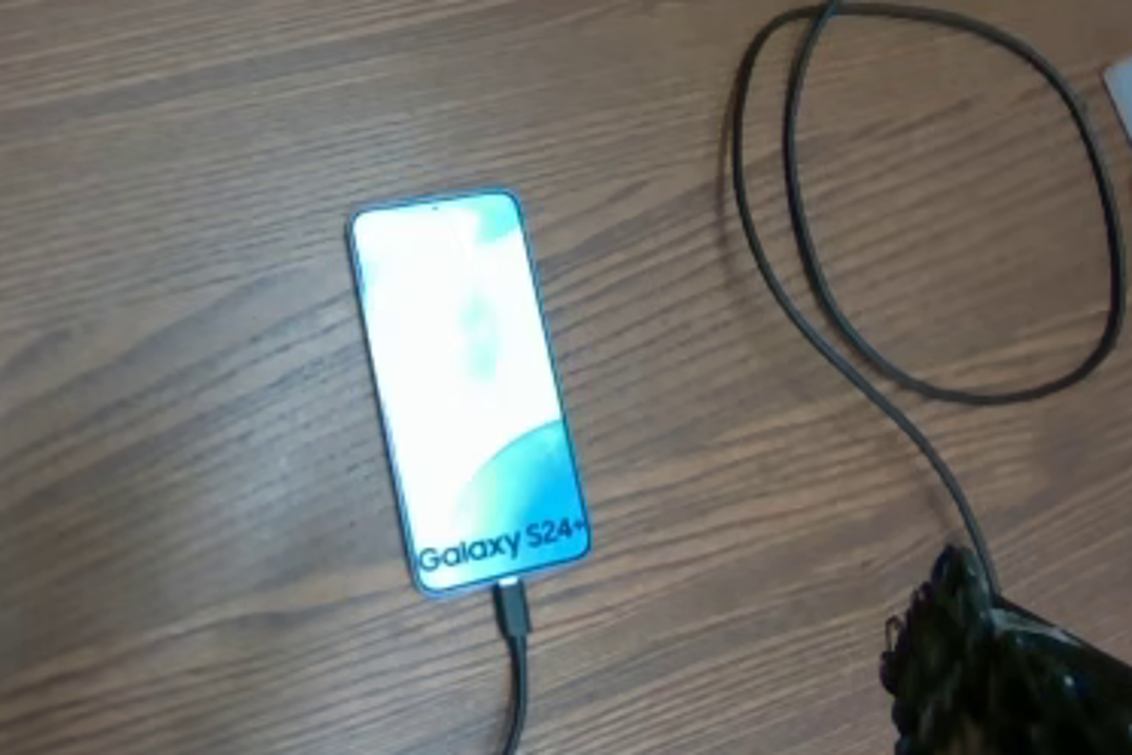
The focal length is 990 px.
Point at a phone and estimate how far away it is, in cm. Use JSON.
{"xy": [442, 269], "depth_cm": 41.4}
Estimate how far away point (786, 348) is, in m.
0.454
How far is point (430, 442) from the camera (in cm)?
39.9
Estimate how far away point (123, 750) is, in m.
0.358
